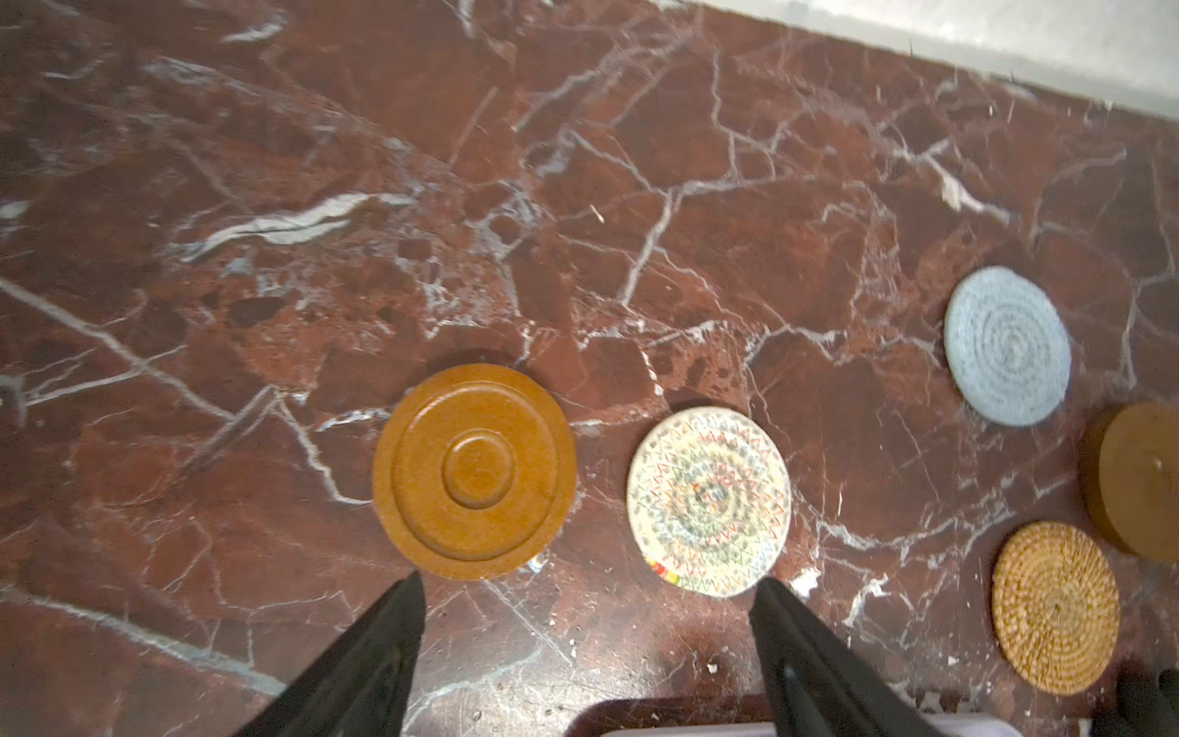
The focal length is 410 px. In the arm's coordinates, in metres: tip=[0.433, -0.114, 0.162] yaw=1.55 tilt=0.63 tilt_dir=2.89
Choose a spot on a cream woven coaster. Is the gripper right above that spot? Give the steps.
Cream woven coaster: at (707, 502)
Where the gripper would land: (541, 503)
Gap right in the image ≈ 0.101 m
Gap up in the image ≈ -0.003 m
Image right, in the arm's axes = (cos(yaw), sin(yaw)) = (cos(1.55), sin(1.55)) = (0.021, 1.000)
Image up, in the arm's axes = (-sin(yaw), cos(yaw)) = (-1.000, 0.021)
Move = gap right · image right + gap up · image up = 0.101 · (0.021, 1.000) + (-0.003) · (-1.000, 0.021) = (0.005, 0.101) m
Goal = tip + move = (0.433, -0.114) + (0.005, 0.101) = (0.438, -0.013) m
Distance to move = √(0.005² + 0.101²) = 0.101 m
Lined up (within 0.02 m)? 0.101 ≥ 0.02, so no
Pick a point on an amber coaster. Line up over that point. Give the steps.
Amber coaster: at (474, 471)
Where the gripper would land: (541, 503)
Gap right in the image ≈ -0.037 m
Gap up in the image ≈ 0.017 m
Image right, in the arm's axes = (cos(yaw), sin(yaw)) = (cos(1.55), sin(1.55)) = (0.021, 1.000)
Image up, in the arm's axes = (-sin(yaw), cos(yaw)) = (-1.000, 0.021)
Move = gap right · image right + gap up · image up = -0.037 · (0.021, 1.000) + 0.017 · (-1.000, 0.021) = (-0.018, -0.037) m
Goal = tip + move = (0.433, -0.114) + (-0.018, -0.037) = (0.415, -0.151) m
Distance to move = √((-0.018)² + (-0.037)²) = 0.041 m
Already lined up (within 0.02 m)? 0.041 ≥ 0.02, so no
